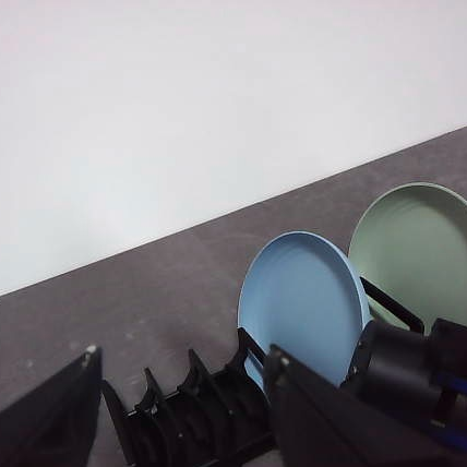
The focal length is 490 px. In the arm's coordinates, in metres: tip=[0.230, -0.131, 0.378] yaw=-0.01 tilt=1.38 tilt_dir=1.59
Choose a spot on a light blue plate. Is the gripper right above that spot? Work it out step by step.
Light blue plate: at (303, 302)
Going straight down, the gripper lands: below the picture
Error right in the picture ≈ 0.096 m
Error up in the picture ≈ 0.349 m
Picture right, in the arm's axes = (cos(yaw), sin(yaw)) = (cos(-0.01), sin(-0.01)) = (1.000, -0.010)
Picture up, in the arm's axes = (-sin(yaw), cos(yaw)) = (0.010, 1.000)
Move = error right × picture right + error up × picture up = 0.096 × (1.000, -0.010) + 0.349 × (0.010, 1.000) = (0.099, 0.348) m
Goal = tip + move = (0.230, -0.131) + (0.099, 0.348) = (0.329, 0.217) m
Length of the move = √(0.099² + 0.348²) = 0.362 m
Lined up (within 0.02 m)? 0.362 ≥ 0.02, so no
